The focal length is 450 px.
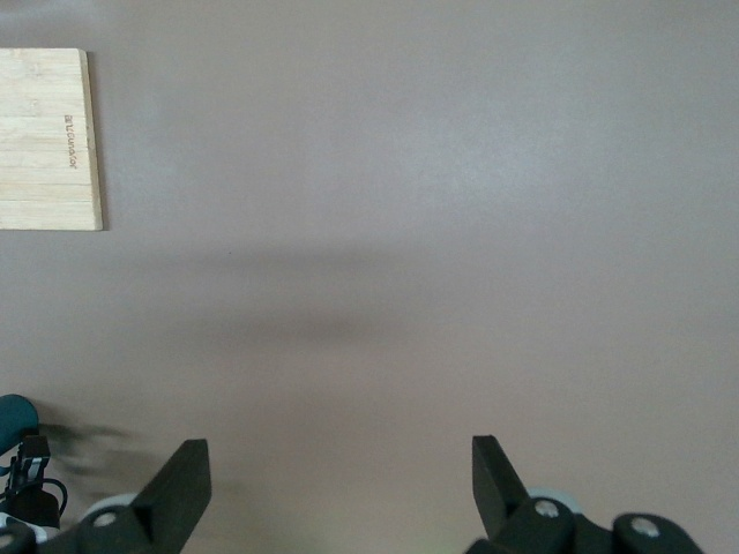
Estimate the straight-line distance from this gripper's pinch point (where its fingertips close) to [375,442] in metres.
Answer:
0.525

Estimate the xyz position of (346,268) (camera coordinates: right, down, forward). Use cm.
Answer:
(-3.4, -1.4, 61.1)

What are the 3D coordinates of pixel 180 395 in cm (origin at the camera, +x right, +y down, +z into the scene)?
(-28.7, 17.4, 66.6)

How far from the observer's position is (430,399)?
0.637 metres

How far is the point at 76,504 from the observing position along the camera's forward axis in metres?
0.715

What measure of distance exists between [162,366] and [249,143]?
0.350m

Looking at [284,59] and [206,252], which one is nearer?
[284,59]

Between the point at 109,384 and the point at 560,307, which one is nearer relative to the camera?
the point at 560,307

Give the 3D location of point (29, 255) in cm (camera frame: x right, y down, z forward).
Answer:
(-49.7, -3.4, 64.1)

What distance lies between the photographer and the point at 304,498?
682 millimetres

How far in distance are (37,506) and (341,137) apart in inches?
23.75

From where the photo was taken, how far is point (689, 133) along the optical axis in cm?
54.7

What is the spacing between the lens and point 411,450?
2.145 feet

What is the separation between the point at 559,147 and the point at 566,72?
0.293 feet

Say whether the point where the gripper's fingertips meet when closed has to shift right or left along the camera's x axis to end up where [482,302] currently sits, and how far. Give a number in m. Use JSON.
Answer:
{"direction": "right", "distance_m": 0.160}

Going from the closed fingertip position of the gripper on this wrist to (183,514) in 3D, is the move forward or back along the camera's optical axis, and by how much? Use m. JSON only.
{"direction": "back", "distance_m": 0.036}

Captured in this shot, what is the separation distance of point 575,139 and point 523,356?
292mm

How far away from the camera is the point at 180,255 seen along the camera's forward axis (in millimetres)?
626

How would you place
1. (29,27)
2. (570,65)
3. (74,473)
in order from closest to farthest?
1. (570,65)
2. (29,27)
3. (74,473)

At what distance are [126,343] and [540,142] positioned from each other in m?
0.643

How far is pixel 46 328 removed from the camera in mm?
661

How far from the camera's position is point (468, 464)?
0.652 m

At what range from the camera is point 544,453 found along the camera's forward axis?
0.639 metres

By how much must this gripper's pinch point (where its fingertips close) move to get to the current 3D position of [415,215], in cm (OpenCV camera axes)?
(6.7, -14.4, 42.7)

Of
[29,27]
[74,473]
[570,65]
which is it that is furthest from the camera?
[74,473]

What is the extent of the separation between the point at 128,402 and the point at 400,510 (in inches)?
17.47
